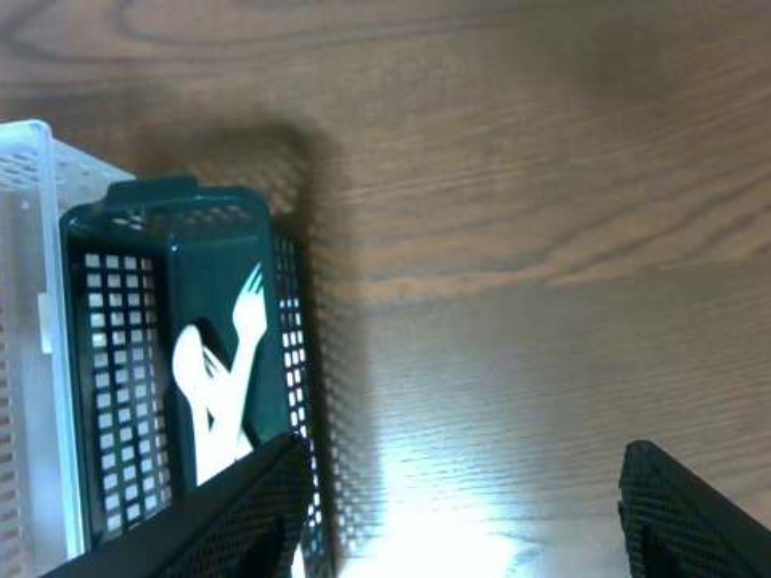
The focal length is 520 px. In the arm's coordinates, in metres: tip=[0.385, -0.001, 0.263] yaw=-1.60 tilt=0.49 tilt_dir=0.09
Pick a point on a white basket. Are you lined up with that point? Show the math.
White basket: at (26, 177)
Where the gripper would land: (489, 359)
Offset right in the picture ~ -0.319 m
Offset up in the picture ~ 0.124 m
Picture right, in the arm's axes = (cos(yaw), sin(yaw)) = (cos(-1.60), sin(-1.60)) = (-0.029, -1.000)
Picture up, in the arm's axes = (-sin(yaw), cos(yaw)) = (1.000, -0.029)
Move = offset right * picture right + offset up * picture up = -0.319 * (-0.029, -1.000) + 0.124 * (1.000, -0.029) = (0.133, 0.315) m
Target = tip + move = (0.385, -0.001) + (0.133, 0.315) = (0.518, 0.314) m
Length of the move = sqrt(0.133**2 + 0.315**2) = 0.342 m
Lined up (within 0.02 m)? 0.342 >= 0.02, so no
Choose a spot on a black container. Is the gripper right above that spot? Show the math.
Black container: at (166, 246)
Where the gripper would land: (489, 359)
Offset right in the picture ~ -0.232 m
Offset up in the picture ~ 0.078 m
Picture right, in the arm's axes = (cos(yaw), sin(yaw)) = (cos(-1.60), sin(-1.60)) = (-0.029, -1.000)
Picture up, in the arm's axes = (-sin(yaw), cos(yaw)) = (1.000, -0.029)
Move = offset right * picture right + offset up * picture up = -0.232 * (-0.029, -1.000) + 0.078 * (1.000, -0.029) = (0.085, 0.230) m
Target = tip + move = (0.385, -0.001) + (0.085, 0.230) = (0.470, 0.229) m
Length of the move = sqrt(0.085**2 + 0.230**2) = 0.245 m
Lined up (within 0.02 m)? 0.245 >= 0.02, so no
